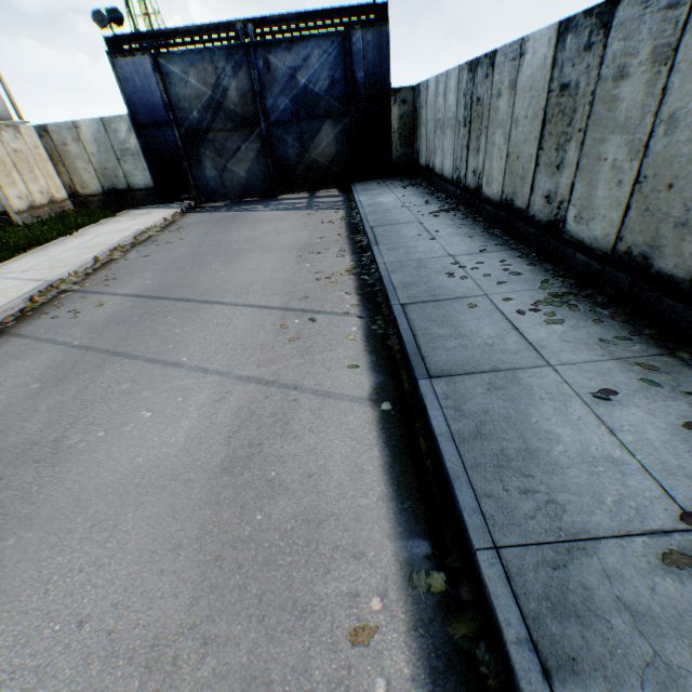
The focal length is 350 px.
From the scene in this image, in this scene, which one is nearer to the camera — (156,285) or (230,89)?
(156,285)

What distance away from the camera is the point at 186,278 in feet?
26.3

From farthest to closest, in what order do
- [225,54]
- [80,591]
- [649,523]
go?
[225,54] > [80,591] > [649,523]

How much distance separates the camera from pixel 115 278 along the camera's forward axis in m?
8.52

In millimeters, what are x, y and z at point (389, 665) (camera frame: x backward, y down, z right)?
(-2027, 1872, 257)

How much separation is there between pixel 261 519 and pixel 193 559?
1.81ft

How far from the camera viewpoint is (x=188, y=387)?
177 inches

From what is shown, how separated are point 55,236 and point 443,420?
15407 mm

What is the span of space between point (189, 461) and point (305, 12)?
56.4 ft

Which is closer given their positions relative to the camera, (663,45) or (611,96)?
(663,45)

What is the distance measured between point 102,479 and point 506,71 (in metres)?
9.60

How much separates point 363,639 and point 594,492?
1931mm

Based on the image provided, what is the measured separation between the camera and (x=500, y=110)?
7449 millimetres

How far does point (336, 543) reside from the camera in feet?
8.68

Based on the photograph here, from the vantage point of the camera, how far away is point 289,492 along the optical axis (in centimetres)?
305

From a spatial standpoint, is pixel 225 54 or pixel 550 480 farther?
pixel 225 54

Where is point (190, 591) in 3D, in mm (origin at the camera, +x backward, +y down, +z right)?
(-2461, 1750, -1104)

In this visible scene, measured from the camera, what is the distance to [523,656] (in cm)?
185

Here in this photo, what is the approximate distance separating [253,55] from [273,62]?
78 cm

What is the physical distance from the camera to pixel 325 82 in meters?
14.4

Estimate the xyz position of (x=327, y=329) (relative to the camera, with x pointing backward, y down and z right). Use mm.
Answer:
(-5402, -262, -295)

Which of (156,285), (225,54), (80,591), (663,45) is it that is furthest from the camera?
(225,54)

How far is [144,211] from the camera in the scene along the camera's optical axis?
50.4 feet
